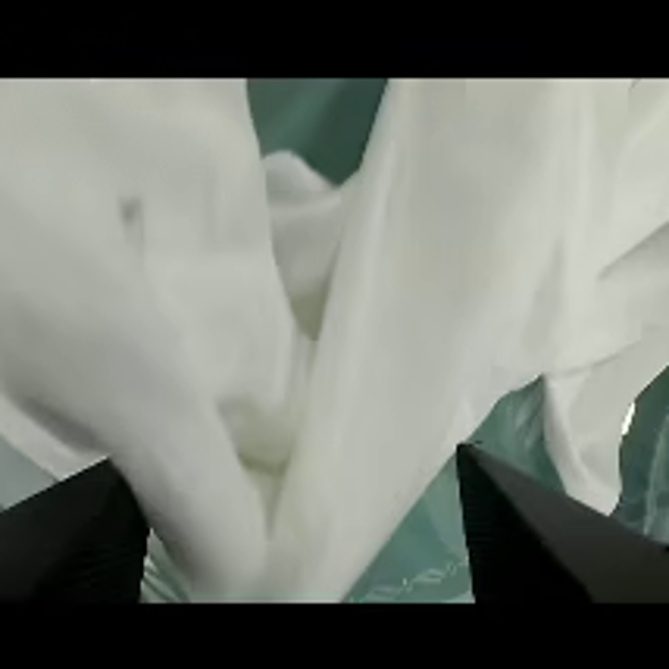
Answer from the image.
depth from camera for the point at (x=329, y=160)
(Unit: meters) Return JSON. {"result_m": 0.243}
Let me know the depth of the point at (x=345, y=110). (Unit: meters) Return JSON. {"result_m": 0.242}
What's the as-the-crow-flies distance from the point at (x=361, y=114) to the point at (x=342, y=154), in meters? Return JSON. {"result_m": 0.015}
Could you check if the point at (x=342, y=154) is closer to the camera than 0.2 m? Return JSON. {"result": false}
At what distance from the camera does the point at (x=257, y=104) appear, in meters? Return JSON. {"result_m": 0.220}
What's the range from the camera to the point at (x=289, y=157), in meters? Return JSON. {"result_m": 0.232}
